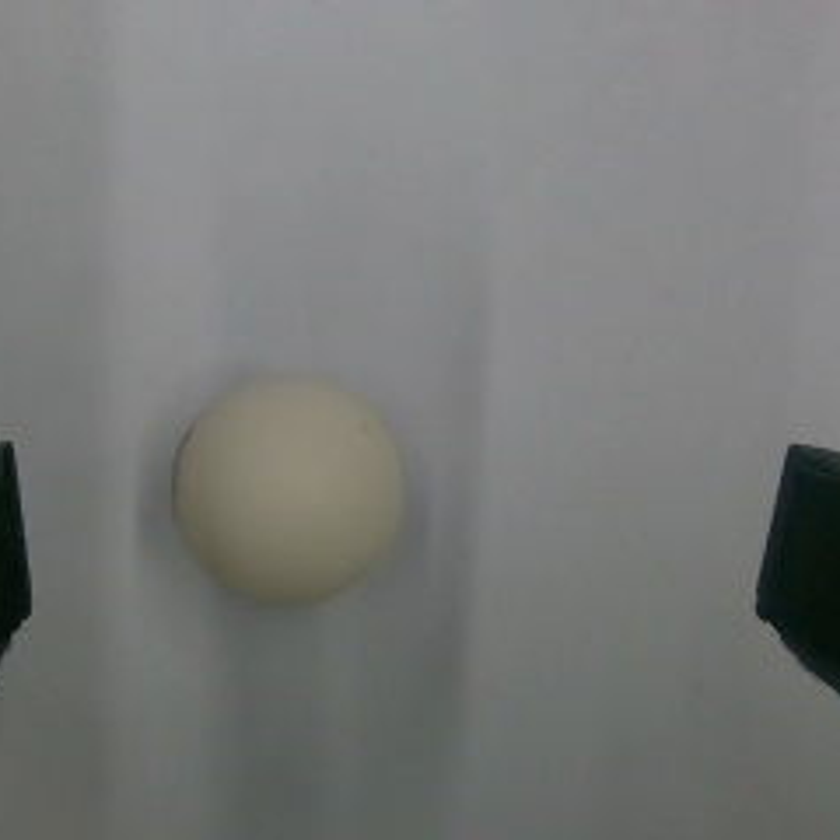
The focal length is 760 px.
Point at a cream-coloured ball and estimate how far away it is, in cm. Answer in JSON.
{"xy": [288, 488], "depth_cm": 11.8}
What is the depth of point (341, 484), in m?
0.120
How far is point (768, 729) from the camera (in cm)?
16.2
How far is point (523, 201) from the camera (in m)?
0.152
